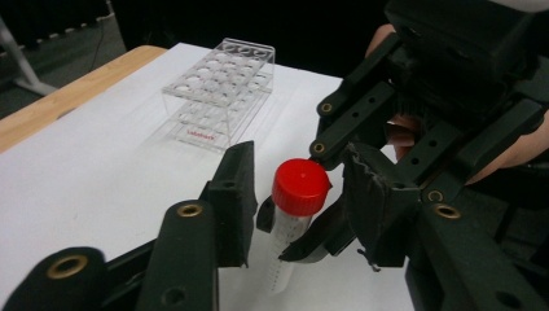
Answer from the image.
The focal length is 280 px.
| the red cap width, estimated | 0.8in. |
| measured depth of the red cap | 4.4in. |
